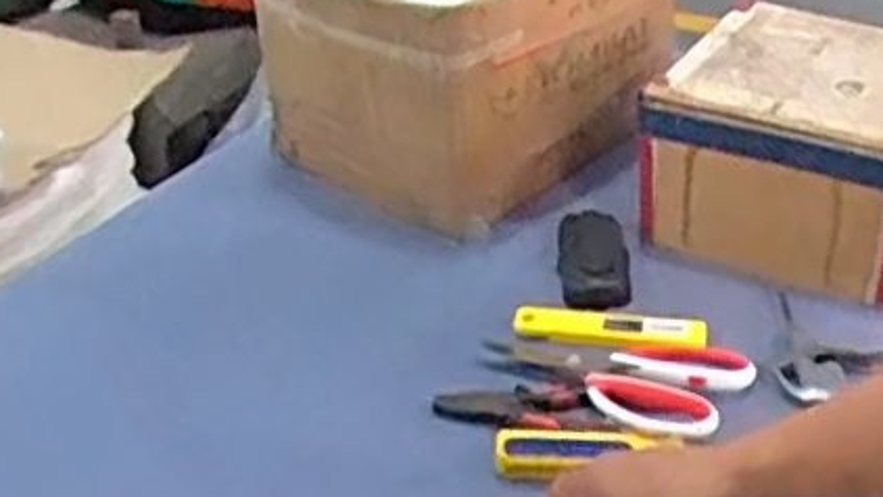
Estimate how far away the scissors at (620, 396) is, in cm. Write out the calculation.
Edges: (487, 364), (755, 371)
Real size across the view ≈ 17.8 cm
Size in the image = √((755 − 487)² + (371 − 364)²) = 268 px
Focal length ≈ 1240 px
Distance = focal length × real size ÷ size in the image = 1240 × 17.8 ÷ 268 = 82.4 cm
